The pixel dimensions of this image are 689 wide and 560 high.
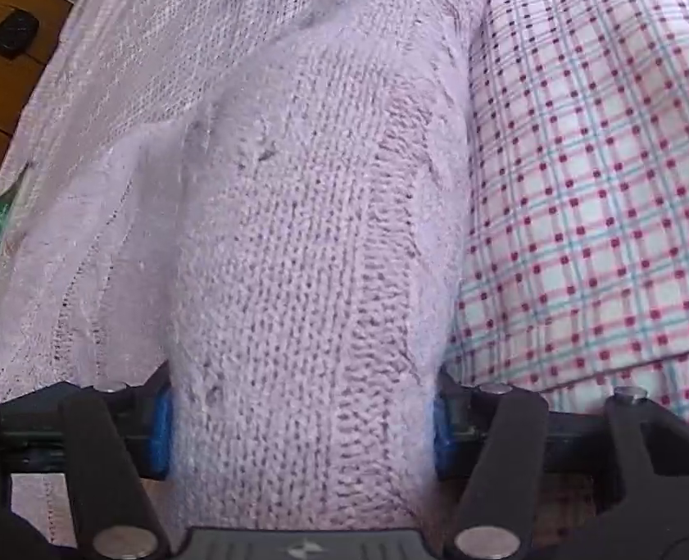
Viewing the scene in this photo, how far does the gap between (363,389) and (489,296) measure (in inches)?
2.22

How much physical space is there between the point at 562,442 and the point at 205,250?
0.082m

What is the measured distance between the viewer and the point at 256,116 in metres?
0.133

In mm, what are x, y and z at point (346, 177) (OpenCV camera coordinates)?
(1, -21, 125)

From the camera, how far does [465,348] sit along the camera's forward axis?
14.9 centimetres

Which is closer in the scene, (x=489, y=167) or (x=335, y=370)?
(x=335, y=370)

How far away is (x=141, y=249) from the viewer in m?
0.210

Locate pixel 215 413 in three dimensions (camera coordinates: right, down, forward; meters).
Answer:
(-0.024, 0.026, 0.113)

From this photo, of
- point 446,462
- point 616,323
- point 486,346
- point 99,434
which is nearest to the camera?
point 99,434

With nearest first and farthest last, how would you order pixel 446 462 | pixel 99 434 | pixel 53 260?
pixel 99 434
pixel 446 462
pixel 53 260

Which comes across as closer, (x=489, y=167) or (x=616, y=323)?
(x=616, y=323)

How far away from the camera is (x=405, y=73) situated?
14.4 centimetres

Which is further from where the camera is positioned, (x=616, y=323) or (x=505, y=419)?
(x=616, y=323)

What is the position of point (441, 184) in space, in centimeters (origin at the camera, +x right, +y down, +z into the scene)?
(2.1, -2.1, 13.2)

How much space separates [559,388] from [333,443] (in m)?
0.055

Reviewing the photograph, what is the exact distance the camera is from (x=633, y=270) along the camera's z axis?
12.5 cm

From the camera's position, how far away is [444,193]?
130mm

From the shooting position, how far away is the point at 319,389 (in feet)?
0.354

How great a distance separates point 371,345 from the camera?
110mm

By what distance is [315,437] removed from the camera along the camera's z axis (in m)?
0.104

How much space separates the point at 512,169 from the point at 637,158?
3.6cm

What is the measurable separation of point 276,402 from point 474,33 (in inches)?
5.48

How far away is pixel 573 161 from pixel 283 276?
0.081 m
